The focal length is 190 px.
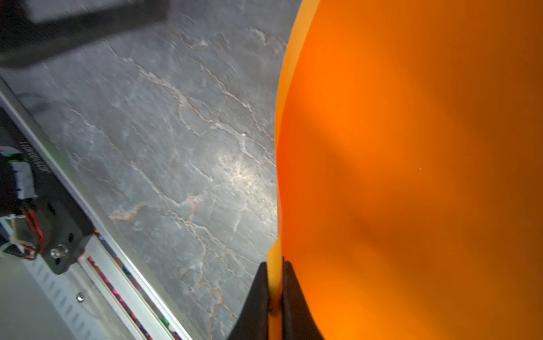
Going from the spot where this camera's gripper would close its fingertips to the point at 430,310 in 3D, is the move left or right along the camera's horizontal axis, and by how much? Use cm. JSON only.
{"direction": "right", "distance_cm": 9.2}

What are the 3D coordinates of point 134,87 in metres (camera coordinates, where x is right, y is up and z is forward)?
(-0.115, 0.059, 0.157)

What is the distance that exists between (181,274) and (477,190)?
0.210 meters

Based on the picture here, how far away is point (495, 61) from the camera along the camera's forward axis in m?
0.092

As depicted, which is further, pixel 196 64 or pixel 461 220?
pixel 196 64

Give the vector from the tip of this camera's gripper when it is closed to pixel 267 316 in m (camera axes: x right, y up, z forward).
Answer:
(-0.001, 0.003, -0.031)

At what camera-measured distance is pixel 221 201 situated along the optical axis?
14.5 cm

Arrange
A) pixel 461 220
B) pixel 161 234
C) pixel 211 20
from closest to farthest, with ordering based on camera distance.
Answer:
pixel 461 220 < pixel 211 20 < pixel 161 234

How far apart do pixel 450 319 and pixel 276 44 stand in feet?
0.601

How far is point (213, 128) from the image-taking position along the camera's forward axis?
0.141 metres

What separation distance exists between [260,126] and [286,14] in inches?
2.64

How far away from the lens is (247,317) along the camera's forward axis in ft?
0.200

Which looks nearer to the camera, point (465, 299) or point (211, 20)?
point (465, 299)

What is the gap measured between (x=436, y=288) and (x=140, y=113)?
23.3cm

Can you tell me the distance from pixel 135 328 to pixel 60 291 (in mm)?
100

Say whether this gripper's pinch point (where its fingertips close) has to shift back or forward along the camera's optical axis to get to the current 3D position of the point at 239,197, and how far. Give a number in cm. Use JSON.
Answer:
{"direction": "forward", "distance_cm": 4.6}

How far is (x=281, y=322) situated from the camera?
0.223 ft

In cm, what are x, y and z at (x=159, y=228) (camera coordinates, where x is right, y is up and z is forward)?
(-9.9, -5.2, 16.4)

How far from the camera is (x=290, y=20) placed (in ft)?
0.391

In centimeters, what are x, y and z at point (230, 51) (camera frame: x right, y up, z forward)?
(-3.0, 7.3, 13.2)

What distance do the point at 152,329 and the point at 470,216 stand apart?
0.263m

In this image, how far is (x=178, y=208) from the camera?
0.157m

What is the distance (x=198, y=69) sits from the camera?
0.140 m

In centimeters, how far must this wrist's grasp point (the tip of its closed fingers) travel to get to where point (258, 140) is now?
7.6

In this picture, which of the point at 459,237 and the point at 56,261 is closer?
the point at 459,237

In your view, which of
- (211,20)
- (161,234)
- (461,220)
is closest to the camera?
(461,220)

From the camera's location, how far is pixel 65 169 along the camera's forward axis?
7.47 inches
